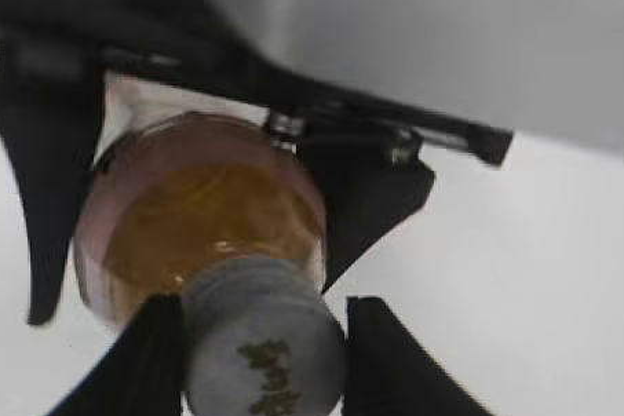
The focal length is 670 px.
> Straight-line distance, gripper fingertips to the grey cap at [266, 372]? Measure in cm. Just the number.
1.1
